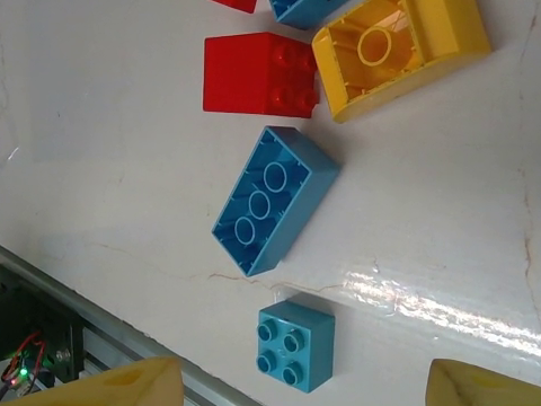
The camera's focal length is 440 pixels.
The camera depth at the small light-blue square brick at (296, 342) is 19.2 cm.
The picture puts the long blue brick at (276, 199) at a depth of 19.5 cm.
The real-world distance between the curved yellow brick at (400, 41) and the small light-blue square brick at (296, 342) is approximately 12.8 cm.
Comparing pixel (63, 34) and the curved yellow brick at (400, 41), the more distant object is pixel (63, 34).
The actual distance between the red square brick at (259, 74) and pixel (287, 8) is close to 2.9 cm.
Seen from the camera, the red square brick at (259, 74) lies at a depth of 17.9 cm.
